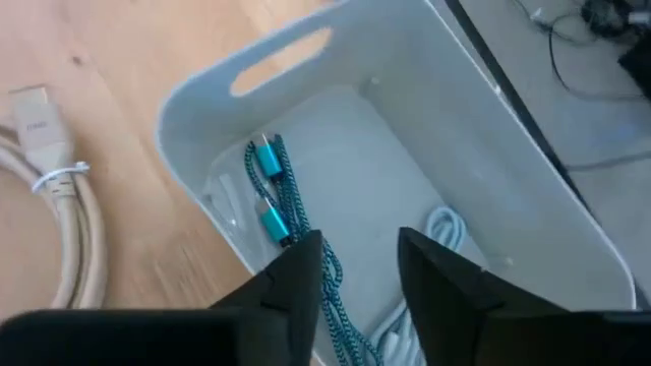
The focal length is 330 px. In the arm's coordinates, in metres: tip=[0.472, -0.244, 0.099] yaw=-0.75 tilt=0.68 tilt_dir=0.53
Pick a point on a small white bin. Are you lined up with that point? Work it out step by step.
Small white bin: at (447, 132)
Spot straight below the gripper: (309, 258)
Gap right in the image ≈ 0.073 m
Gap up in the image ≈ 0.072 m
Image right, in the arm's axes = (cos(yaw), sin(yaw)) = (cos(-0.75), sin(-0.75)) = (0.732, -0.682)
Image up, in the arm's axes = (-sin(yaw), cos(yaw)) = (0.682, 0.732)
Move = gap right × image right + gap up × image up = 0.073 × (0.732, -0.682) + 0.072 × (0.682, 0.732) = (0.103, 0.003) m
New position = tip + move = (0.472, -0.244) + (0.103, 0.003) = (0.575, -0.241) m
Length of the move = √(0.103² + 0.003²) = 0.103 m
Lined up (within 0.02 m)? 0.103 ≥ 0.02, so no
